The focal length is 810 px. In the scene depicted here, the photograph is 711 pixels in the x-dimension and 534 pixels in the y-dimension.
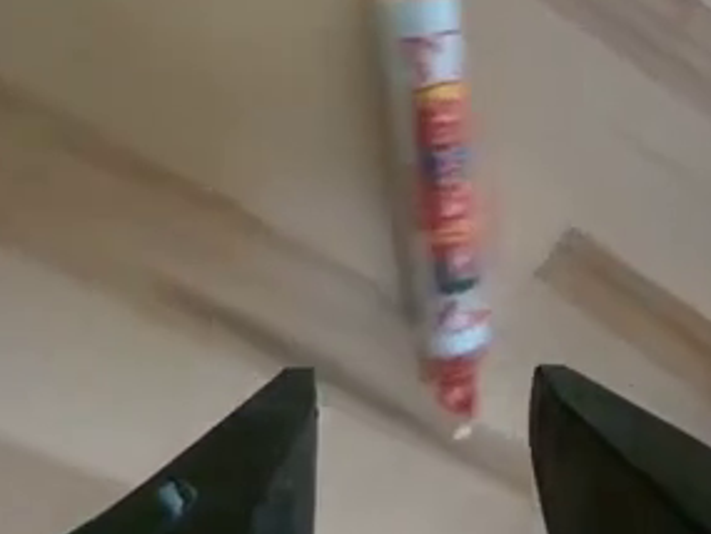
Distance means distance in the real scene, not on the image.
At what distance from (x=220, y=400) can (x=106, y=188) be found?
0.04 meters

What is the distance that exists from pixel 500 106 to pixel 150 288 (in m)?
0.07

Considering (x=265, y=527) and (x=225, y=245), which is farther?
(x=225, y=245)

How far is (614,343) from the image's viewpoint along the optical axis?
0.16m

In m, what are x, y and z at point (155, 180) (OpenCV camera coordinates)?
(-0.032, -0.014, 0.131)

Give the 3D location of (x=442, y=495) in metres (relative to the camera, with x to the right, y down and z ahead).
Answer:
(0.018, 0.047, 0.168)

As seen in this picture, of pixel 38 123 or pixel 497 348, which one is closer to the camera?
pixel 38 123

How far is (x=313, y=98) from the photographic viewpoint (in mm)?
130

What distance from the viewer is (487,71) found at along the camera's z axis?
0.13 m

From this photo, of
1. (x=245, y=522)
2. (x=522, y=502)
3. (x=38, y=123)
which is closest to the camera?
(x=245, y=522)

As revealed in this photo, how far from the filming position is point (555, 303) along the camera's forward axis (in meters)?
0.15

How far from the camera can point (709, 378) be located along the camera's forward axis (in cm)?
16.9

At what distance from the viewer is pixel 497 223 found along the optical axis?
0.476 feet

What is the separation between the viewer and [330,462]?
0.16 metres

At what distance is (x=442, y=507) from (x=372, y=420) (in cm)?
2.8

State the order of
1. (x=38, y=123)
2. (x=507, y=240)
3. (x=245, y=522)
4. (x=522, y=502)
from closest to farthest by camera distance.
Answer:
(x=245, y=522) → (x=38, y=123) → (x=507, y=240) → (x=522, y=502)

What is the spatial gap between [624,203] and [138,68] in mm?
88

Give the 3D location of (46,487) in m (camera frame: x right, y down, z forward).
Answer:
(-0.057, 0.041, 0.151)

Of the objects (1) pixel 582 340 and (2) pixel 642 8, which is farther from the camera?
(1) pixel 582 340

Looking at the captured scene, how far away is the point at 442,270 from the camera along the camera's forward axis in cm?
14.1

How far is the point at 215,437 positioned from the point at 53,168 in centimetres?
6.4

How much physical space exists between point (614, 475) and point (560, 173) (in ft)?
0.24

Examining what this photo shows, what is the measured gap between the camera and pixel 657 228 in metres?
0.15
